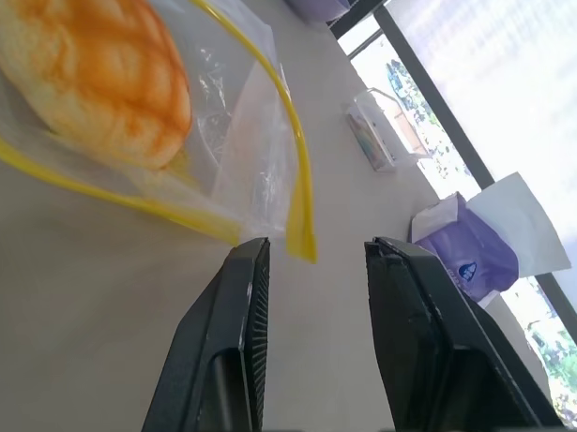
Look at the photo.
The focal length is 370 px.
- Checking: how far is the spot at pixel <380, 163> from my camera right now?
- 0.440 m
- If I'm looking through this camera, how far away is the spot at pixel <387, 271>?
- 0.078 m
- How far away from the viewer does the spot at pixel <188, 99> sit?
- 0.152 m
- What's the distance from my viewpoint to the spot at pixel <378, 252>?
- 0.087 m
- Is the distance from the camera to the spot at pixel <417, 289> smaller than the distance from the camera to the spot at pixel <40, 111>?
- Yes
